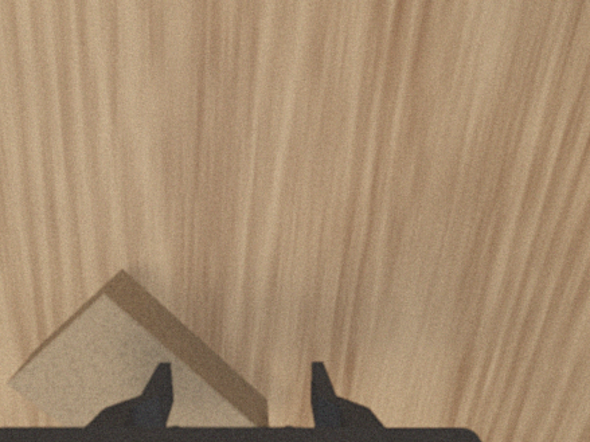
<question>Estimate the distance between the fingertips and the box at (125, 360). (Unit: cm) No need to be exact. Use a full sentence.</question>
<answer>From the fingertips, the distance to the box at (125, 360) comes to 5 cm.</answer>
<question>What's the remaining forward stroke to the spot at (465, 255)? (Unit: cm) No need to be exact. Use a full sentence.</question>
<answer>Moving straight along its axis, the tool tip reaches the level of the spot at (465, 255) after 4 cm.</answer>
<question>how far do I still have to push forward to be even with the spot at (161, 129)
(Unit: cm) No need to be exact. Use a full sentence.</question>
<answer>In the gripper's forward direction, the gap from the tips to the spot at (161, 129) measures 3 cm.</answer>
